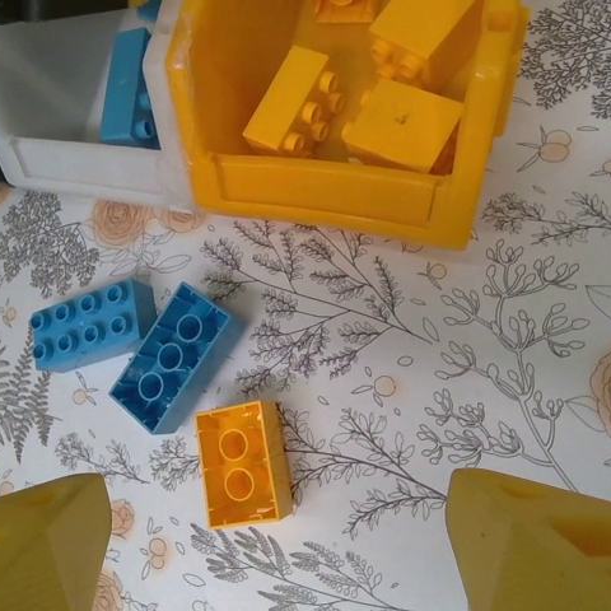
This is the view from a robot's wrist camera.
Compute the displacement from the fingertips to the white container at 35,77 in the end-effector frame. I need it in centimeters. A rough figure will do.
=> I'd say 13 centimeters left, 7 centimeters up and 22 centimeters forward.
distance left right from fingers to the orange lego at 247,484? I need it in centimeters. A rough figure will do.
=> Best guess: 1 centimeter left.
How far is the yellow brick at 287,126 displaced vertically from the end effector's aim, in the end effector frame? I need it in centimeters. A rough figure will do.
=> Moving 5 centimeters up aligns it.
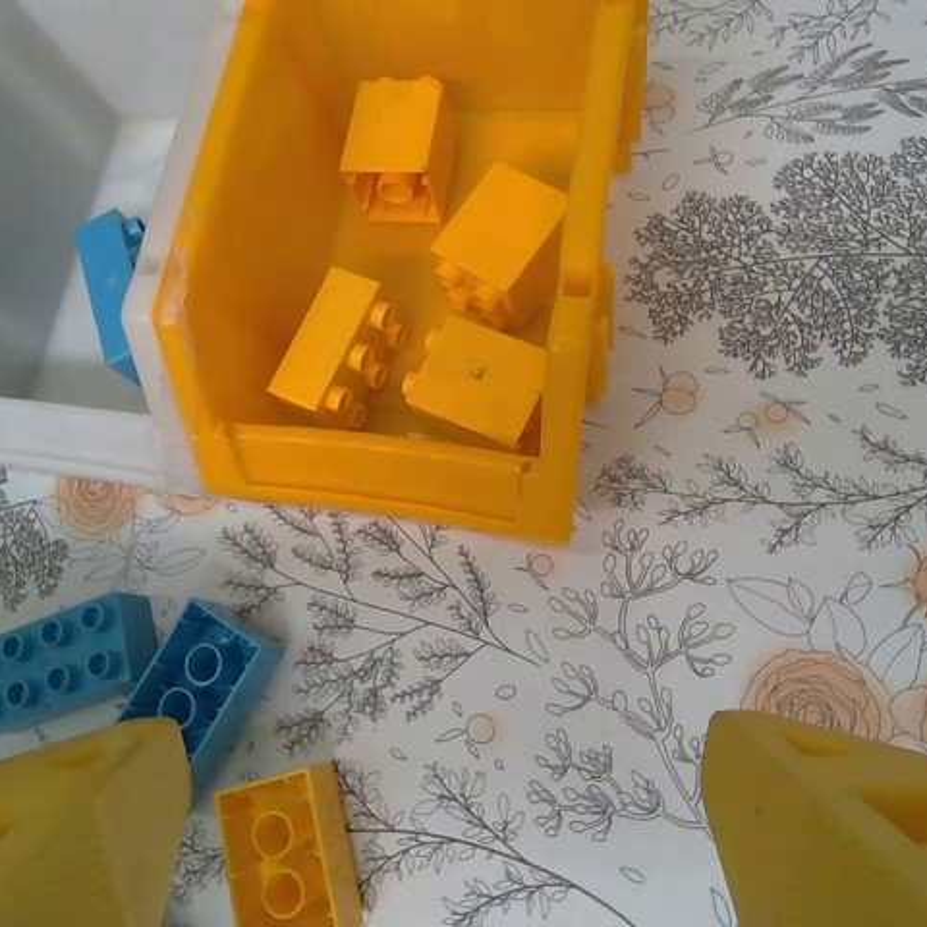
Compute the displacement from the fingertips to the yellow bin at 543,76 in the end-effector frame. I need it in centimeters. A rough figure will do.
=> I'd say 4 centimeters right, 8 centimeters up and 23 centimeters forward.
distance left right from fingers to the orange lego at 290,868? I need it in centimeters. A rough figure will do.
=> Best guess: 4 centimeters left.
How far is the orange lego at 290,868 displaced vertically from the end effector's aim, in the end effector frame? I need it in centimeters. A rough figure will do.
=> Moving 13 centimeters down aligns it.
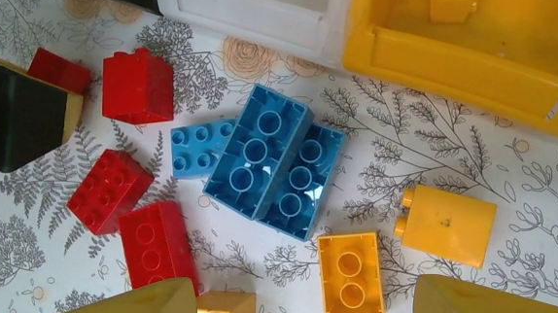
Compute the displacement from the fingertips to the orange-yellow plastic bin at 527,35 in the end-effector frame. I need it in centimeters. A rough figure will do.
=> I'd say 13 centimeters right, 4 centimeters up and 15 centimeters forward.
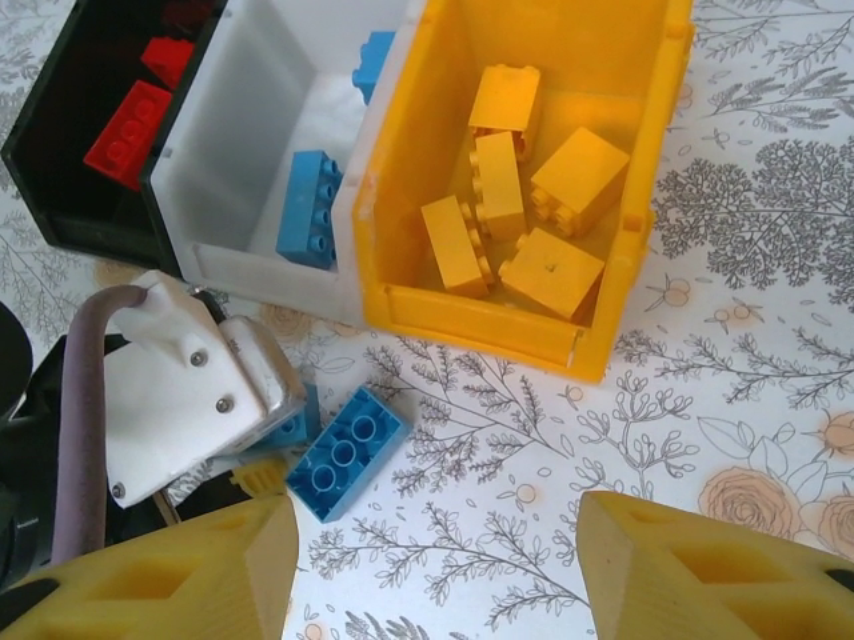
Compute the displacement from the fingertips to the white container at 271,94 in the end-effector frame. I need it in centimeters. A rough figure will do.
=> I'd say 10 centimeters left, 6 centimeters up and 29 centimeters forward.
